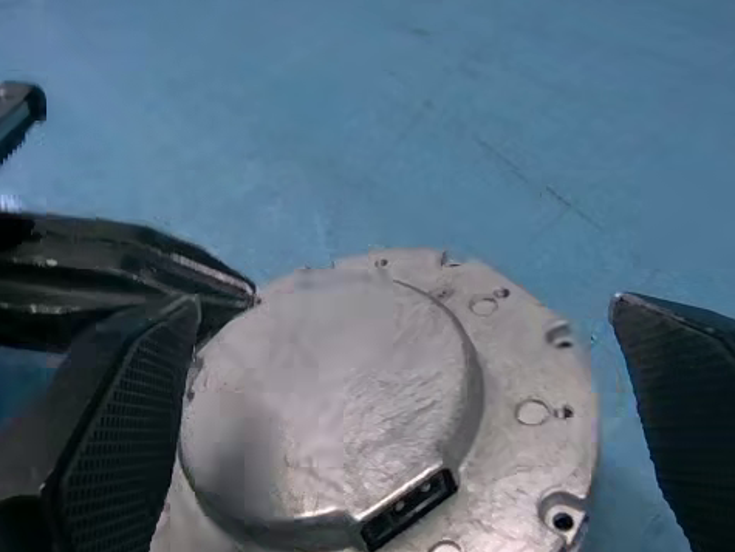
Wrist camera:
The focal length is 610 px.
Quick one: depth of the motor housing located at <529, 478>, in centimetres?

Around 11.0 cm.

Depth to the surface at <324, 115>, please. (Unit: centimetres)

It's roughly 26.3 cm from the lens.

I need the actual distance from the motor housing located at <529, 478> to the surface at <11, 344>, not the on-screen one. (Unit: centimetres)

About 11.2 cm.

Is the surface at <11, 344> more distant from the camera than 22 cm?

no

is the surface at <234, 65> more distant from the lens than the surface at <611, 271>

yes

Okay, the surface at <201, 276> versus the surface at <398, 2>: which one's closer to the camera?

That's the surface at <201, 276>.

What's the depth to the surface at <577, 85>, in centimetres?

Estimated at 26.6 cm.

